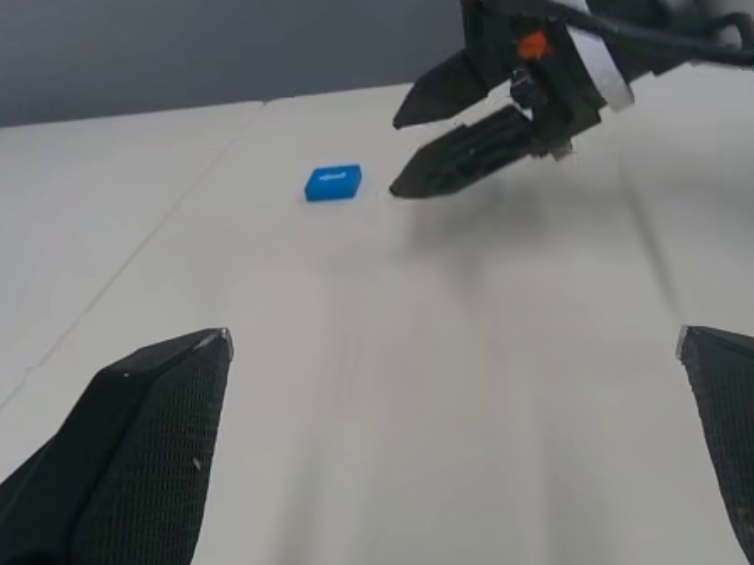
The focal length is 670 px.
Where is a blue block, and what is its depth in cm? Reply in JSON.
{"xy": [329, 184], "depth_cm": 43.8}
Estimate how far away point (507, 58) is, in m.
0.297
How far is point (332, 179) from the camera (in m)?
0.441
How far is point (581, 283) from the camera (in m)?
0.317
